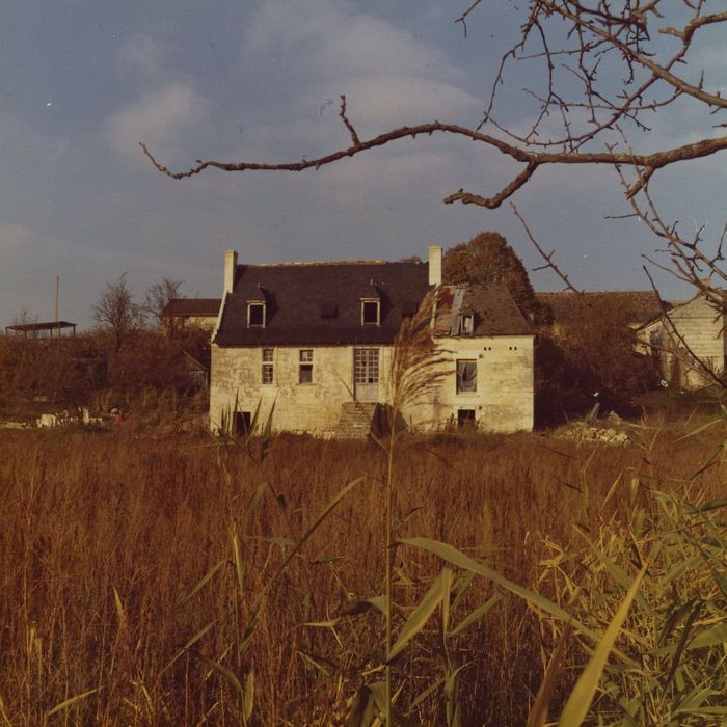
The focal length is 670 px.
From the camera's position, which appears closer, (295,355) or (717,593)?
(717,593)

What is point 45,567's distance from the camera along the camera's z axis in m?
3.40

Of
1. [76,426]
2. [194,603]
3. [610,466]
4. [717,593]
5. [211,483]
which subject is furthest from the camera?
[76,426]

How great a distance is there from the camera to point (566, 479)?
7.11 meters

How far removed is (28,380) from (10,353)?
1.26m

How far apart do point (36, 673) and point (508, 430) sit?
25.1m

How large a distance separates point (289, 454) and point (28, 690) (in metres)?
7.33

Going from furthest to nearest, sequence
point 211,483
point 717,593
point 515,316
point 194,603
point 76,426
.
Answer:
1. point 515,316
2. point 76,426
3. point 211,483
4. point 194,603
5. point 717,593

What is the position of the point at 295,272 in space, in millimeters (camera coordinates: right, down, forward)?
(-3224, -4307, 31844)

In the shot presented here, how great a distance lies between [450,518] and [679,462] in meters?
4.23

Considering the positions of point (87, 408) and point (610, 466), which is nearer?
point (610, 466)

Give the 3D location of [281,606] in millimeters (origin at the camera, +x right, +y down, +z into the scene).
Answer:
(-332, 989, 2740)

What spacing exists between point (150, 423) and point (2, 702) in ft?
86.5

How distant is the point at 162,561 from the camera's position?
11.1ft

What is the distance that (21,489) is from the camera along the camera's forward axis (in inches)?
171

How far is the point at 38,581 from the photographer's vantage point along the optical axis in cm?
324

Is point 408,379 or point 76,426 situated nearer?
point 408,379

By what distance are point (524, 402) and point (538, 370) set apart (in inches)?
222

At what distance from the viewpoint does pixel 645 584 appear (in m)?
2.60

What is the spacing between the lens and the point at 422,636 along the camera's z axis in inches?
90.4

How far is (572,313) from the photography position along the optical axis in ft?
113

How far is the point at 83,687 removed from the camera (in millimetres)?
2088

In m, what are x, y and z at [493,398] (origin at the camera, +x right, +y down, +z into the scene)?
(5.17, 1.38, 26.64)
